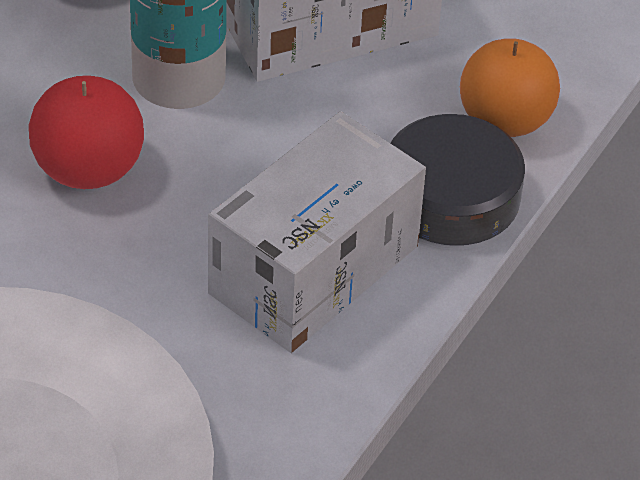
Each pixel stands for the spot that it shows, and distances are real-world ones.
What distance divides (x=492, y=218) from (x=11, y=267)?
0.289 m

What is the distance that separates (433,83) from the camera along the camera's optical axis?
1.566m

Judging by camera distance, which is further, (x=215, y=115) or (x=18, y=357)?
(x=215, y=115)

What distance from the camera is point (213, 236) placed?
1.398 m

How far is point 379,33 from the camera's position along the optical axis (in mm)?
1571

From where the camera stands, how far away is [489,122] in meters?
1.500

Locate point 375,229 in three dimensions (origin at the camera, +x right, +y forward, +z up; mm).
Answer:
(32, 1411, 6)

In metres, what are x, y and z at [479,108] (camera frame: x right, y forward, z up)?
(0.099, 1.506, 0.081)

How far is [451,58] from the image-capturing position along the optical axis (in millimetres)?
1582

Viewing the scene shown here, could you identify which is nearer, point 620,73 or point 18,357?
point 18,357

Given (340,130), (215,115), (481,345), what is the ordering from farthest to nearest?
(481,345)
(215,115)
(340,130)

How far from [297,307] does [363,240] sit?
0.058 meters

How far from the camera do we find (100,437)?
4.473 feet

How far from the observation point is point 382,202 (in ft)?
4.590

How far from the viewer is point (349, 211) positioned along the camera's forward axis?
139.2cm

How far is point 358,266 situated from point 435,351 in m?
0.067

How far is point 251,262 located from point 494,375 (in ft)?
3.755

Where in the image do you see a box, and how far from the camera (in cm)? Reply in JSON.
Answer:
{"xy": [314, 230], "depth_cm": 138.2}
